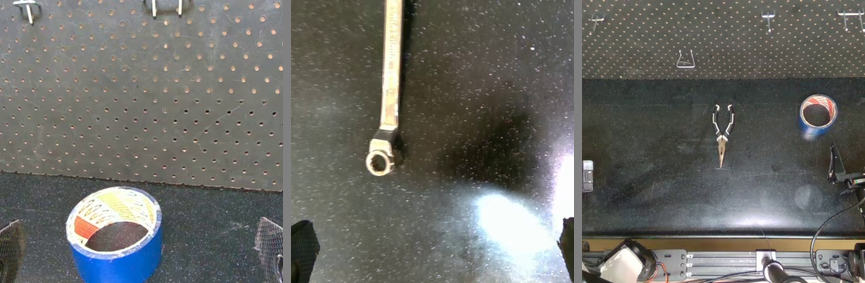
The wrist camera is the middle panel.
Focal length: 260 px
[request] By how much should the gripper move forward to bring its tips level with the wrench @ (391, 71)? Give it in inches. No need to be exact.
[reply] About 4 in.
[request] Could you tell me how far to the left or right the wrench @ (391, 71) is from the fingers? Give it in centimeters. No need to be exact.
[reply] 3 cm left.
